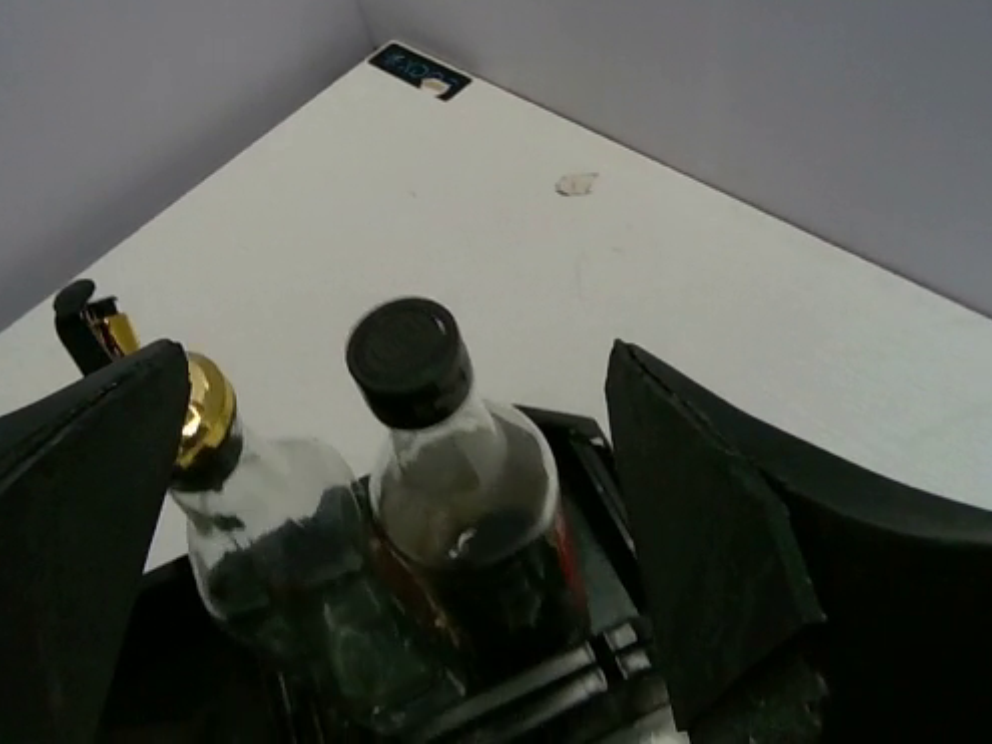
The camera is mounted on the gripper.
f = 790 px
Measured at the fingertips, my distance to the dark bottle @ (465, 504) is 12cm.
The horizontal offset in the image from the tool tip to the black tray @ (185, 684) is 12cm left.
The black tray lies at roughly 41cm from the camera.
